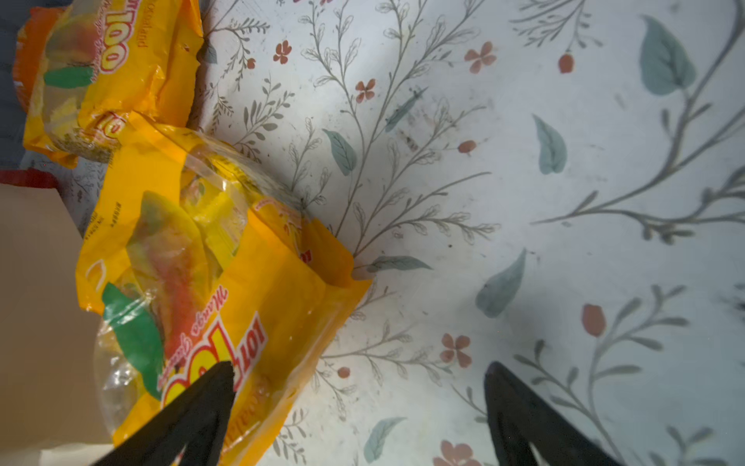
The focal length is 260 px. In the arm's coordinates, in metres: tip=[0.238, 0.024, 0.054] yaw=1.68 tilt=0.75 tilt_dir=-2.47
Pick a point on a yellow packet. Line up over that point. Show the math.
Yellow packet: pixel (226, 262)
Going straight down, the gripper lands at: (394, 344)
Offset right in the picture ≈ -0.061 m
Offset up in the picture ≈ 0.039 m
Picture right, in the arm's axes = (cos(yaw), sin(yaw)) = (cos(1.68), sin(1.68)) = (-0.109, 0.994)
Picture up, in the arm's axes = (-sin(yaw), cos(yaw)) = (-0.994, -0.109)
Move = offset right × picture right + offset up × picture up = -0.061 × (-0.109, 0.994) + 0.039 × (-0.994, -0.109) = (-0.032, -0.065) m
Goal = tip + move = (0.238, 0.024) + (-0.032, -0.065) = (0.206, -0.041) m
Length of the move = √((-0.032)² + (-0.065)²) = 0.072 m
Lined up before the move (within 0.02 m)? 0.072 ≥ 0.02, so no
